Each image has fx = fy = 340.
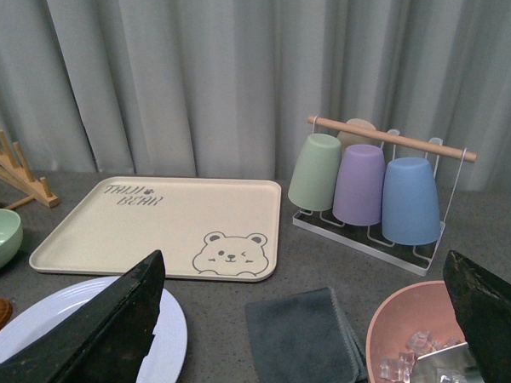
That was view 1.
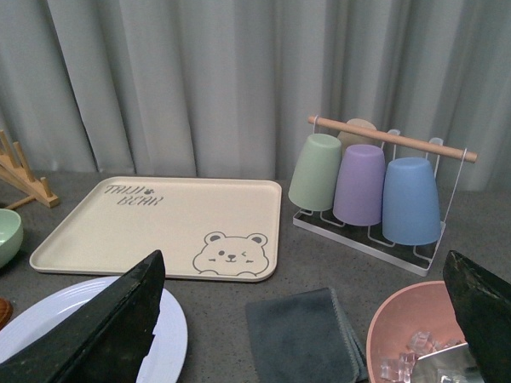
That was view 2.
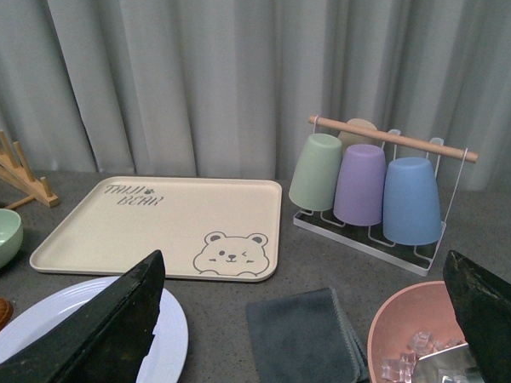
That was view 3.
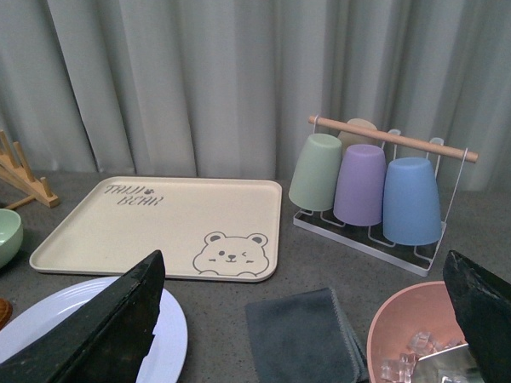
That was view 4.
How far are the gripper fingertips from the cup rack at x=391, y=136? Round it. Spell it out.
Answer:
Forty-five centimetres
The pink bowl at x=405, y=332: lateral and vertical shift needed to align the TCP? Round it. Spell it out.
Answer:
Fourteen centimetres right / twenty-five centimetres down
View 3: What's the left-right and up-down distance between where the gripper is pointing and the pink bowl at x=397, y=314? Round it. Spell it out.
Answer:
Twelve centimetres right / twenty-two centimetres down
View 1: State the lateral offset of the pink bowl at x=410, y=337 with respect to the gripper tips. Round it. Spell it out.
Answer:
Fourteen centimetres right
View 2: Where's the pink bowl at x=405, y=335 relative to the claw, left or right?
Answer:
Right
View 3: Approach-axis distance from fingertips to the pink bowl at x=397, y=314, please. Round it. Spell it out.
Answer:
Sixteen centimetres
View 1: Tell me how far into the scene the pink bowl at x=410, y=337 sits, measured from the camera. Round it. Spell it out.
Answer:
Thirty-seven centimetres
